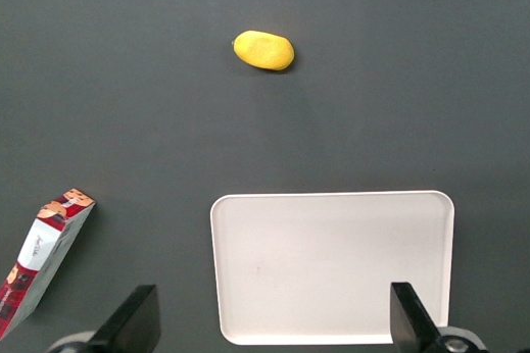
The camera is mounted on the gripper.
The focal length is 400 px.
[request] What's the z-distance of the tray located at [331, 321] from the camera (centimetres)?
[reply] 65.7 centimetres
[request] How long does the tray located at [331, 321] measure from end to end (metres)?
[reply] 0.378 metres
